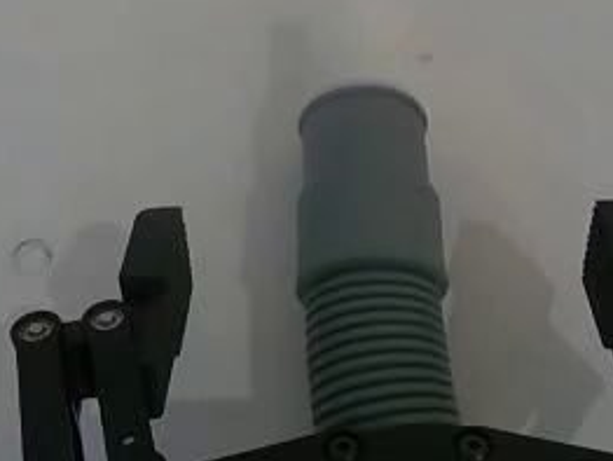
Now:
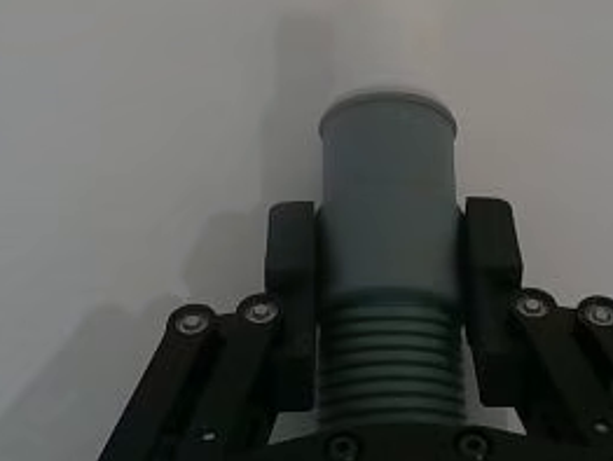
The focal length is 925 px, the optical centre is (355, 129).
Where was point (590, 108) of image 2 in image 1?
[599, 90]
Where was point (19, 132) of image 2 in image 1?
[78, 117]
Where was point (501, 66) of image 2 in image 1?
[516, 53]
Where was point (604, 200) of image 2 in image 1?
out of view
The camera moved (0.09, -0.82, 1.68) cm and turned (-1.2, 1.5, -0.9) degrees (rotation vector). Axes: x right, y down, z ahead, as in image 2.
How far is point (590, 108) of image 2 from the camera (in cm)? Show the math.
Match in image 1: (599, 90)
Lens distortion: small
With the camera's turn undone = (599, 90) rotated by (1.2, -1.5, 0.9) degrees = (574, 75)
Disparity in y = 75 - 108 = -33 px
Pixels from centre = 75 - 129 = -54 px
Depth = (focal length * move down - pixels from centre * move ahead) / disparity = (925 * (-0.82) - (-54) * 1.68) / (-33) = (-758.5 - (-90.72)) / (-33) = -667.78 / (-33) = 20.2 cm
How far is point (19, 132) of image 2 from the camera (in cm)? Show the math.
Match in image 1: (78, 117)
Lens distortion: small
With the camera's turn undone = (78, 117) rotated by (1.2, -1.5, 0.9) degrees = (52, 93)
Disparity in y = 93 - 132 = -39 px
Pixels from centre = 93 - 129 = -36 px
Depth = (focal length * move down - pixels from centre * move ahead) / disparity = (925 * (-0.82) - (-36) * 1.68) / (-39) = (-758.5 - (-60.48)) / (-39) = -698.02 / (-39) = 17.9 cm
